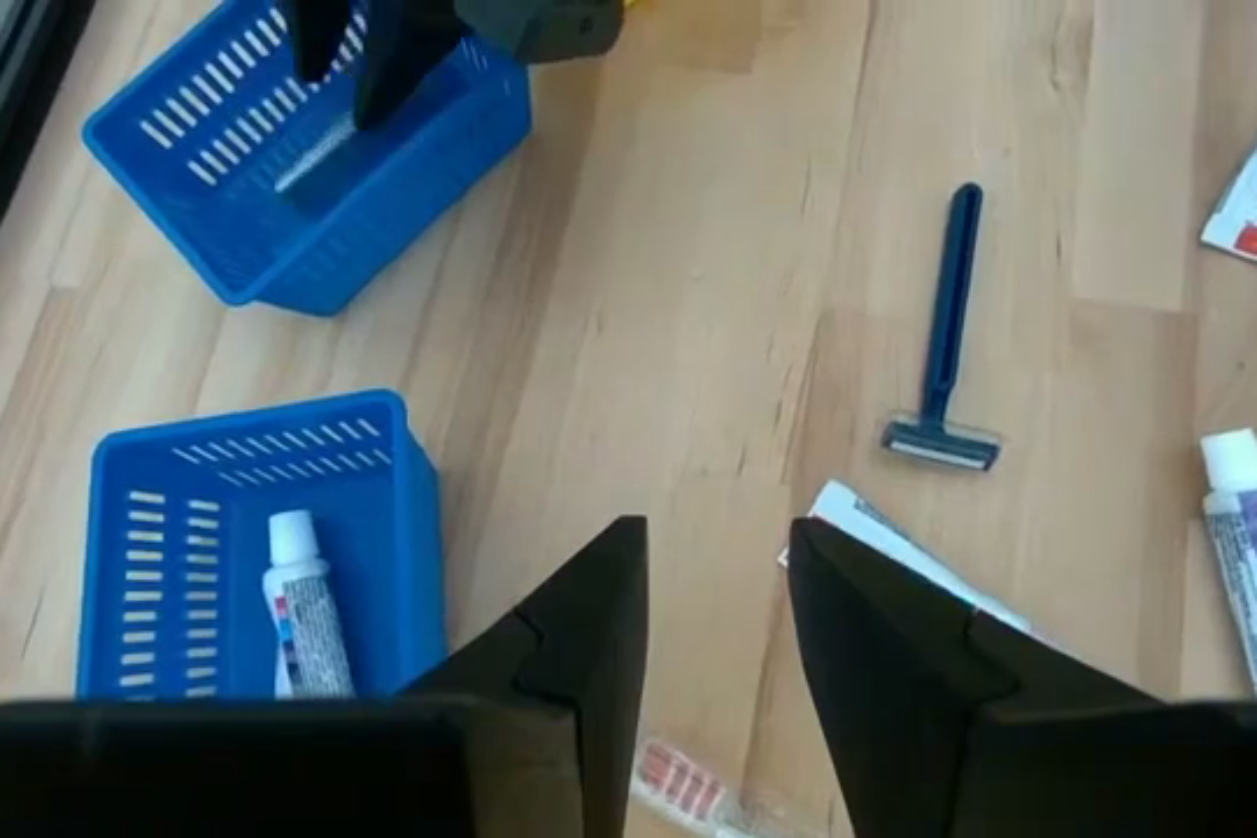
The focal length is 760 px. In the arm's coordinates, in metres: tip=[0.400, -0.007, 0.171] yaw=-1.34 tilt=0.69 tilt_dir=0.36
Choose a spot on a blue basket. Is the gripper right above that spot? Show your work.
Blue basket: pixel (206, 136)
Going straight down, the gripper lands at: (736, 634)
Gap right in the image ≈ -0.219 m
Gap up in the image ≈ 0.208 m
Image right, in the arm's axes = (cos(yaw), sin(yaw)) = (cos(-1.34), sin(-1.34)) = (0.229, -0.973)
Image up, in the arm's axes = (-sin(yaw), cos(yaw)) = (0.973, 0.229)
Move = gap right · image right + gap up · image up = -0.219 · (0.229, -0.973) + 0.208 · (0.973, 0.229) = (0.152, 0.261) m
Target = tip + move = (0.400, -0.007) + (0.152, 0.261) = (0.552, 0.254) m
Distance to move = √(0.152² + 0.261²) = 0.302 m
Lined up (within 0.02 m)? 0.302 ≥ 0.02, so no
